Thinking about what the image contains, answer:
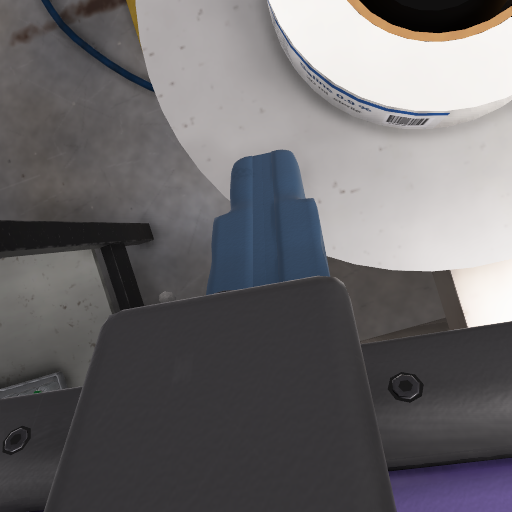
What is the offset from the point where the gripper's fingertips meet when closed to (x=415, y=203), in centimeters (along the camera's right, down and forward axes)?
(6.3, 0.0, 4.5)

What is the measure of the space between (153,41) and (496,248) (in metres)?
0.17

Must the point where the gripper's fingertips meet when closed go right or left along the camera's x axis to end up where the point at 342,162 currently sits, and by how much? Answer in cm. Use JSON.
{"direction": "right", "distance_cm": 3.2}

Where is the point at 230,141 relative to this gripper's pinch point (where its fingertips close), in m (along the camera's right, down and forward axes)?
(-0.016, -0.029, 0.054)

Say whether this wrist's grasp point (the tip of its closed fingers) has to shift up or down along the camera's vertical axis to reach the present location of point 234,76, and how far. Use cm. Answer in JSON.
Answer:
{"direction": "up", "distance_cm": 5.7}

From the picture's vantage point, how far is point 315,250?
0.11 meters

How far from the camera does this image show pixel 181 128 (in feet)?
0.70

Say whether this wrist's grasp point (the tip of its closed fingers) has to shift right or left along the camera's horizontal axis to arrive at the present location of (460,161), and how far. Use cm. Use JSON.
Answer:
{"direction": "right", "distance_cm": 8.1}

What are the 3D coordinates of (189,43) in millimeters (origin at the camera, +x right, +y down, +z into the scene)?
(-30, -95, 211)

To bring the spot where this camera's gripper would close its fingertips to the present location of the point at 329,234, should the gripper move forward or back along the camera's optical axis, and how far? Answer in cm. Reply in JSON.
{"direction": "forward", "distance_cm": 5.1}

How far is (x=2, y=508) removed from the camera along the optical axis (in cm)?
6.7

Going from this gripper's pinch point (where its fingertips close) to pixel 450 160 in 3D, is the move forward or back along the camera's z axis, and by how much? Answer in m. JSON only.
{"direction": "forward", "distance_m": 0.042}

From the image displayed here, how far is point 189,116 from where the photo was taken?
8.39 inches

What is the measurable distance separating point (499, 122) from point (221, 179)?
11.9 cm

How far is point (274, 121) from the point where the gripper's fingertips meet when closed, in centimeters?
6.3

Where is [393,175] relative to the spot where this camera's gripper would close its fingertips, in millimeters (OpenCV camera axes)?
(54, -12, 46)

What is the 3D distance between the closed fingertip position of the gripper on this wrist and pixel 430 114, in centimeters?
6.7

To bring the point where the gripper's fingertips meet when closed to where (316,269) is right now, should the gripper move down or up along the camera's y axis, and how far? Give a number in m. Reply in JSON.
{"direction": "down", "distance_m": 0.025}

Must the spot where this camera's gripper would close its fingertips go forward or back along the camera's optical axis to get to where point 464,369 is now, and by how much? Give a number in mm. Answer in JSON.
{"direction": "back", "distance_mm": 90}

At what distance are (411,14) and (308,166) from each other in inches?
2.72
